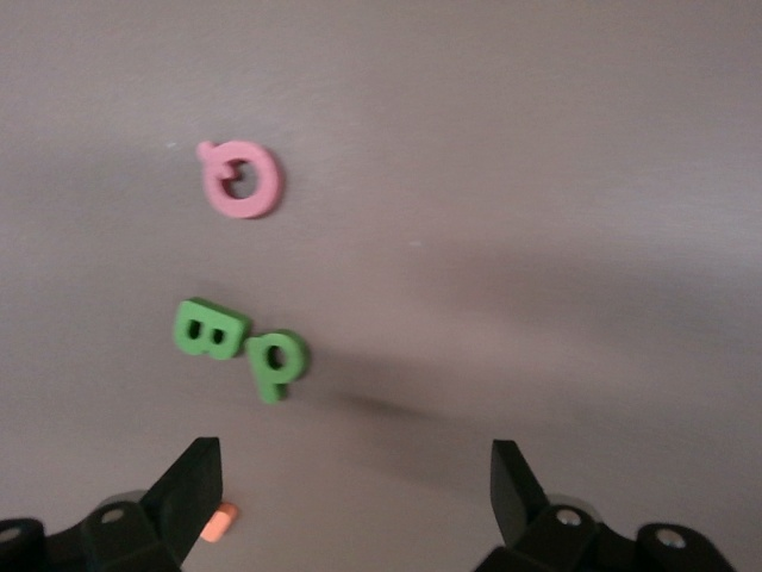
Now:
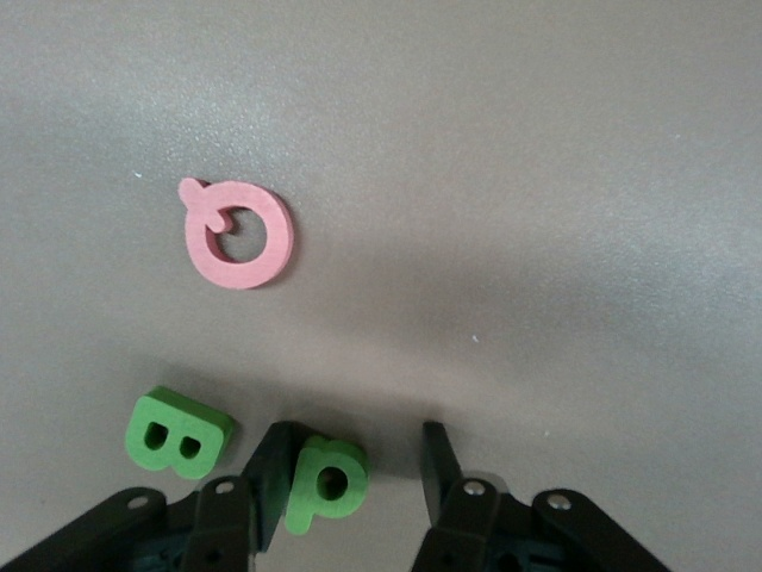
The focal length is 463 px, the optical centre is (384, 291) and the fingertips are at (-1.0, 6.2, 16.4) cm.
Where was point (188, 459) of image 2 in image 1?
[217, 344]
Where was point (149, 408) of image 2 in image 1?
[187, 309]
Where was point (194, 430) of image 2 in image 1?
[221, 323]
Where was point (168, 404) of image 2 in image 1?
[201, 305]
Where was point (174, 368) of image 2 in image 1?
[204, 281]
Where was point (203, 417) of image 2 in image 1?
[226, 313]
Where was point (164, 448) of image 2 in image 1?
[201, 338]
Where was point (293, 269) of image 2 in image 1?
[283, 201]
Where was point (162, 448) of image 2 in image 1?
[199, 338]
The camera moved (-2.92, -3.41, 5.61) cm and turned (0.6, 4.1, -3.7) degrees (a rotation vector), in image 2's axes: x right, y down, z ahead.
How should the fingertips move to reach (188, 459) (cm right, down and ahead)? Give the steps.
Same point in image 1: (217, 344)
Lens distortion: small
Without the rotation = (217, 344) rotated by (-0.6, -4.1, 3.7) degrees = (175, 338)
Disparity in y = 338 − 459 = -121 px
Pixels from centre = 338 − 291 = 47 px
Depth = (focal length × move down − pixels from centre × move ahead) ÷ disparity = (463 × (-3.41) − 47 × 5.61) ÷ (-121) = (-1578.83 − 263.67) ÷ (-121) = -1842.5 ÷ (-121) = 15.2 cm
Right of the camera = (x − centre x) × depth ÷ focal length = (188 − 384) × 15.2 ÷ 463 = -6.4 cm
Down from the camera = (y − centre y) × depth ÷ focal length = (459 − 291) × 15.2 ÷ 463 = 5.5 cm
Offset = (right, down, depth) − fingertips = (-6.4, 5.5, 15.2) − (-1.0, 6.2, 16.4) = (-5.4, -0.7, -1.2) cm
Between the fingers? no
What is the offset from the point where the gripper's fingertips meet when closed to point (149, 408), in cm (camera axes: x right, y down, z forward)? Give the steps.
Same point in image 1: (187, 309)
Lens distortion: small
Without the rotation = (187, 309) rotated by (-0.6, -4.1, 3.7) degrees = (146, 300)
Disparity in y = 300 − 408 = -108 px
Pixels from centre = 300 − 291 = 9 px
Depth = (focal length × move down − pixels from centre × move ahead) ÷ disparity = (463 × (-3.41) − 9 × 5.61) ÷ (-108) = (-1578.83 − 50.49) ÷ (-108) = -1629.32 ÷ (-108) = 15.1 cm
Right of the camera ≈ -7.8 cm
Down from the camera ≈ 3.9 cm
Offset = (right, down, depth) − fingertips = (-7.8, 3.9, 15.1) − (-1.0, 6.2, 16.4) = (-6.8, -2.3, -1.3) cm
Between the fingers? no
